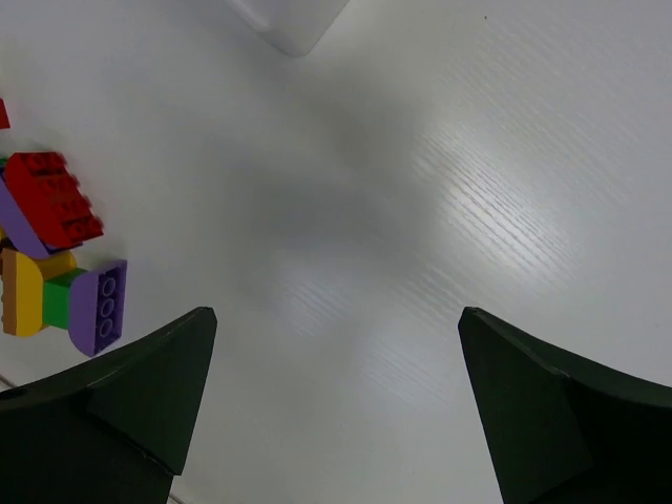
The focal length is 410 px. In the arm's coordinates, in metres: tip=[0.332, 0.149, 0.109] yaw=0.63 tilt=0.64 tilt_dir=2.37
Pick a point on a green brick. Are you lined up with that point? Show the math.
Green brick: pixel (57, 288)
Spot straight below the gripper: (361, 246)
Offset right in the image ~ -0.201 m
Offset up in the image ~ -0.026 m
Image right, in the arm's axes = (cos(yaw), sin(yaw)) = (cos(0.63), sin(0.63)) = (0.808, 0.589)
Image up, in the arm's axes = (-sin(yaw), cos(yaw)) = (-0.589, 0.808)
Move = offset right * image right + offset up * image up = -0.201 * (0.808, 0.589) + (-0.026) * (-0.589, 0.808) = (-0.147, -0.139) m
New position = tip + move = (0.332, 0.149) + (-0.147, -0.139) = (0.185, 0.010) m
Length of the move = sqrt((-0.147)**2 + (-0.139)**2) = 0.202 m
Lined up (within 0.02 m)? 0.202 >= 0.02, so no
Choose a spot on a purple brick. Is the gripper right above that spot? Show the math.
Purple brick: pixel (99, 289)
Spot straight below the gripper: (361, 246)
Offset right in the image ~ -0.175 m
Offset up in the image ~ -0.027 m
Image right, in the arm's axes = (cos(yaw), sin(yaw)) = (cos(0.63), sin(0.63)) = (0.808, 0.589)
Image up, in the arm's axes = (-sin(yaw), cos(yaw)) = (-0.589, 0.808)
Move = offset right * image right + offset up * image up = -0.175 * (0.808, 0.589) + (-0.027) * (-0.589, 0.808) = (-0.125, -0.125) m
New position = tip + move = (0.332, 0.149) + (-0.125, -0.125) = (0.207, 0.024) m
Length of the move = sqrt((-0.125)**2 + (-0.125)**2) = 0.177 m
Lined up (within 0.02 m)? 0.177 >= 0.02, so no
